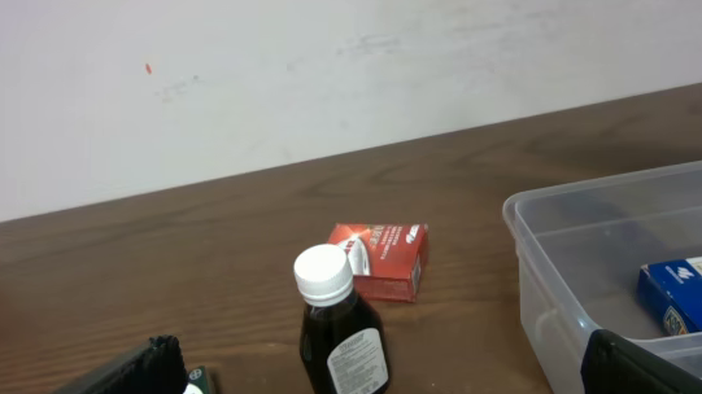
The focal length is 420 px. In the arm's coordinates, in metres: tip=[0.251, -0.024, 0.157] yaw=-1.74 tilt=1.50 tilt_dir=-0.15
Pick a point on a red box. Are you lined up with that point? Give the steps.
Red box: at (386, 248)
Going straight down, the gripper lands: below the picture
Offset right in the picture ≈ -0.008 m
Offset up in the picture ≈ 0.219 m
Picture right, in the arm's axes = (cos(yaw), sin(yaw)) = (cos(-1.74), sin(-1.74)) = (-0.168, -0.986)
Picture up, in the arm's axes = (-sin(yaw), cos(yaw)) = (0.986, -0.168)
Move = offset right · picture right + offset up · picture up = -0.008 · (-0.168, -0.986) + 0.219 · (0.986, -0.168) = (0.217, -0.029) m
Goal = tip + move = (0.251, -0.024) + (0.217, -0.029) = (0.468, -0.053) m
Distance to move = √(0.217² + (-0.029)²) = 0.219 m
Lined up (within 0.02 m)? 0.219 ≥ 0.02, so no
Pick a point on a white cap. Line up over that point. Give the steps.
White cap: at (322, 265)
Going straight down, the gripper lands: below the picture
Offset right in the picture ≈ -0.035 m
Offset up in the picture ≈ 0.110 m
Picture right, in the arm's axes = (cos(yaw), sin(yaw)) = (cos(-1.74), sin(-1.74)) = (-0.168, -0.986)
Picture up, in the arm's axes = (-sin(yaw), cos(yaw)) = (0.986, -0.168)
Move = offset right · picture right + offset up · picture up = -0.035 · (-0.168, -0.986) + 0.110 · (0.986, -0.168) = (0.114, 0.016) m
Goal = tip + move = (0.251, -0.024) + (0.114, 0.016) = (0.365, -0.008) m
Distance to move = √(0.114² + 0.016²) = 0.115 m
Lined up before moving (within 0.02 m)? 0.115 ≥ 0.02, so no
